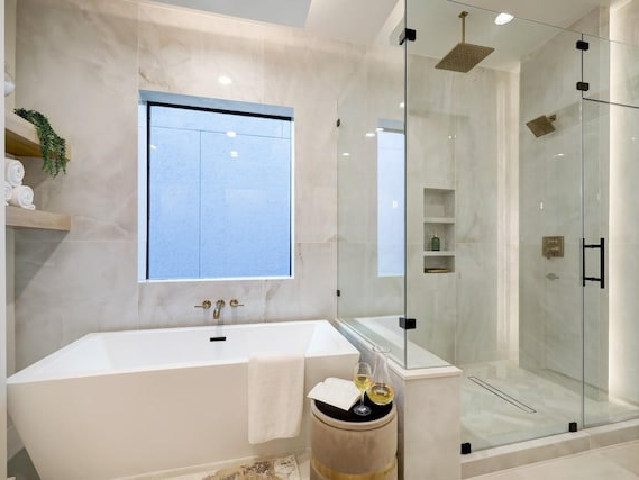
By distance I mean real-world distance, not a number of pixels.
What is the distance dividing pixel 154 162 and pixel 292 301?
1.61 metres

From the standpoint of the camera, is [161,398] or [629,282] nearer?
[161,398]

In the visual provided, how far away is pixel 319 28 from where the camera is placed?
100 inches

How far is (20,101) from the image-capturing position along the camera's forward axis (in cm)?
220

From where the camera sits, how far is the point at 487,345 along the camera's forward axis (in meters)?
2.52

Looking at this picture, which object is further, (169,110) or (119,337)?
(169,110)

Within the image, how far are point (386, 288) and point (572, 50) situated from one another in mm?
2142

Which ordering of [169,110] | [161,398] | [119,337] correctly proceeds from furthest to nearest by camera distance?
[169,110], [119,337], [161,398]

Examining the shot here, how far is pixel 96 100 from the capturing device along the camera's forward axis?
230cm

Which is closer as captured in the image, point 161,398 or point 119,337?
point 161,398

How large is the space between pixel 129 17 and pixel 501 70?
2.76m

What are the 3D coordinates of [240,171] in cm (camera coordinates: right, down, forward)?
(-69, -60, 285)

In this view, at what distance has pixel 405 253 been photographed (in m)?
1.82

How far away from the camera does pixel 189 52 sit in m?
2.44

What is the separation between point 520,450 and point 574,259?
1.35 meters

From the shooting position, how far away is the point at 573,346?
228 centimetres

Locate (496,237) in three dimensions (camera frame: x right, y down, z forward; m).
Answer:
(1.42, -0.02, 2.52)

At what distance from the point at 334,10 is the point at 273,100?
0.77 m

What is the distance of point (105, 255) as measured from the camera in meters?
2.33

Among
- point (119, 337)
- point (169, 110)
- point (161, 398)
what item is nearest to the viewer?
point (161, 398)

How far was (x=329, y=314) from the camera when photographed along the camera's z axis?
8.88 feet

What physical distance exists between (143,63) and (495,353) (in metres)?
3.48

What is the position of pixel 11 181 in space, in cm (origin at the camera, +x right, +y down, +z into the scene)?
(-167, -32, 181)
